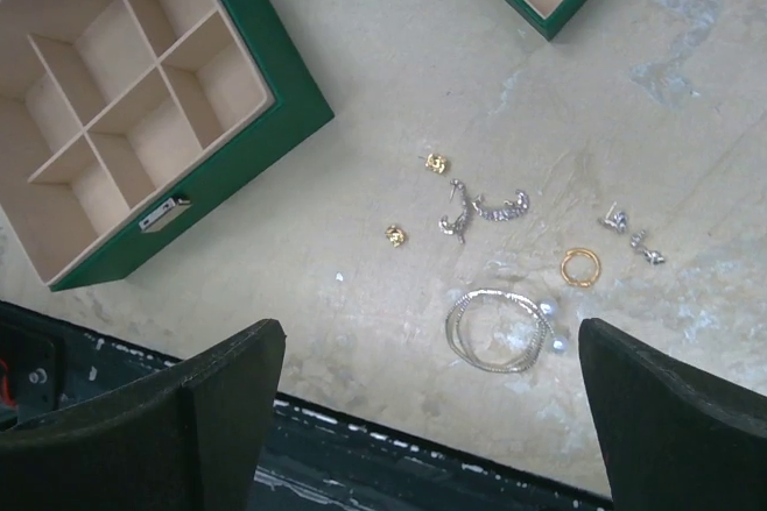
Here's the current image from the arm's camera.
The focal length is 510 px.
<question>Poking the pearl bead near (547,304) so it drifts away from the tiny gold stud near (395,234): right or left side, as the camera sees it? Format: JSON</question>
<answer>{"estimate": "left"}</answer>
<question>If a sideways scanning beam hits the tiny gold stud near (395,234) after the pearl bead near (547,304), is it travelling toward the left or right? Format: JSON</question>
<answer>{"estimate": "left"}</answer>
